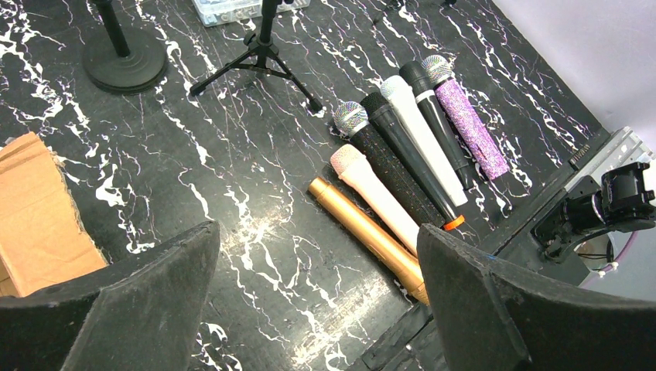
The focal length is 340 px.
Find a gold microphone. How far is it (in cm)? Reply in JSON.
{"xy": [367, 236], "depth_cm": 45.8}
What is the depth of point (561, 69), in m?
0.718
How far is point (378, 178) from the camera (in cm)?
50.3
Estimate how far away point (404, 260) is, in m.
0.452
